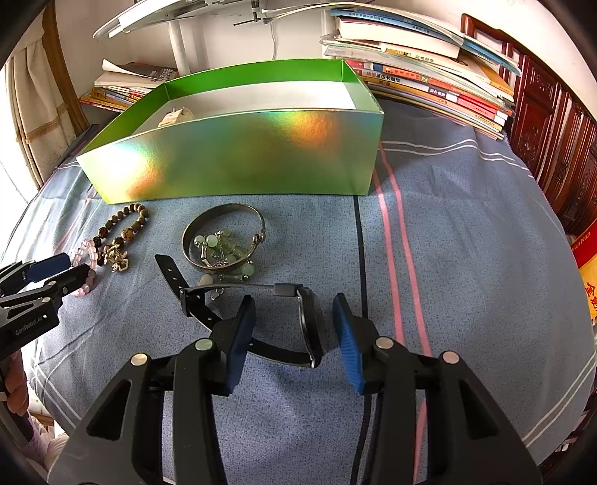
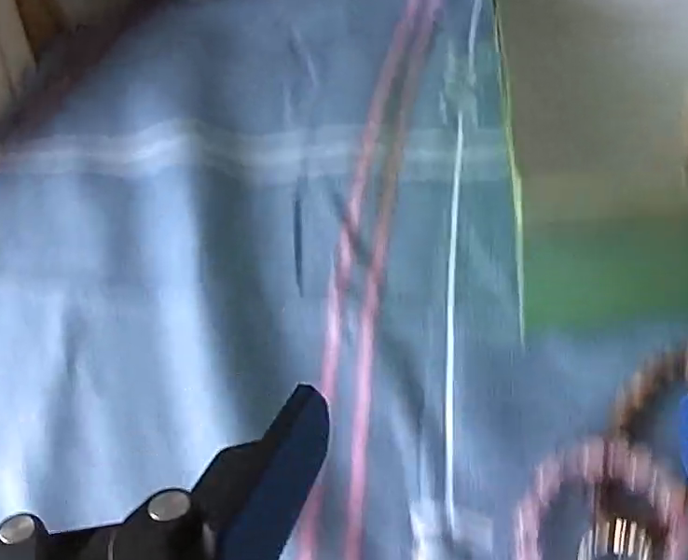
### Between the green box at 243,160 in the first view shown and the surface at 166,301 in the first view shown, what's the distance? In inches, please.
4 inches.

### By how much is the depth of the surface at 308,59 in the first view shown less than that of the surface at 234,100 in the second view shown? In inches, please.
4 inches.

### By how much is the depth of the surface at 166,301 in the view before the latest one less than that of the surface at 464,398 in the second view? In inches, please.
2 inches.

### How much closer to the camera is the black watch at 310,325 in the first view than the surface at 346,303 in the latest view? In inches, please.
5 inches.

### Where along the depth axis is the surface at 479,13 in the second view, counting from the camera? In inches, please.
13 inches.

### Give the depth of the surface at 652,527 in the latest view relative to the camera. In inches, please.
6 inches.

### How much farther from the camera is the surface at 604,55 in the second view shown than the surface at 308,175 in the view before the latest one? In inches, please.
5 inches.

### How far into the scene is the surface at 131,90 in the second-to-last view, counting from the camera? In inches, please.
14 inches.

